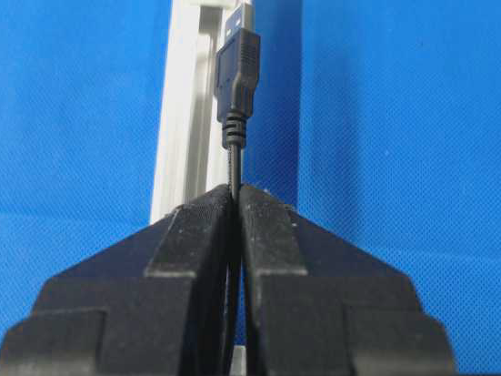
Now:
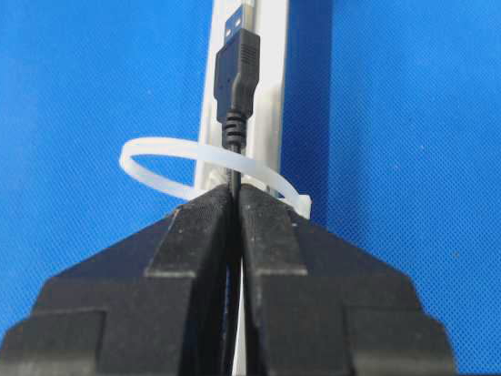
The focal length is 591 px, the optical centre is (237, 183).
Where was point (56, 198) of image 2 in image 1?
[53, 1]
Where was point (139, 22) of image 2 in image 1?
out of view
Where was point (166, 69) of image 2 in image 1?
out of view
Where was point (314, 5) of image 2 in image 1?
out of view
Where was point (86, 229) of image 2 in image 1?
[82, 27]
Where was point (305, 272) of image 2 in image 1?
on the gripper
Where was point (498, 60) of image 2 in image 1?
out of view
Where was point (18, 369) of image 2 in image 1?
on the gripper
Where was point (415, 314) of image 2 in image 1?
on the gripper
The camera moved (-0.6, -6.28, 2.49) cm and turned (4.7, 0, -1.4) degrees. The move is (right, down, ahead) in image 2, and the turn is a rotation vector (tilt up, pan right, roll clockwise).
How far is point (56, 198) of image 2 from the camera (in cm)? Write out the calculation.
In image 1: (53, 1)
Lens distortion: small
Corrected for the turn = (53, 1) rotated by (-4.7, 0, 1.4) degrees = (61, 49)
Disparity in y = 49 - 198 = -149 px
Pixels from centre = 49 - 183 = -134 px
Depth = (focal length * move down - pixels from centre * move ahead) / disparity = (591 * (-6.28) - (-134) * 2.49) / (-149) = (-3711.48 - (-333.66)) / (-149) = -3377.82 / (-149) = 22.7 cm
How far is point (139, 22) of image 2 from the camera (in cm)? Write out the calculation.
In image 1: out of view, so can't triangulate
Depth: about 25.9 cm
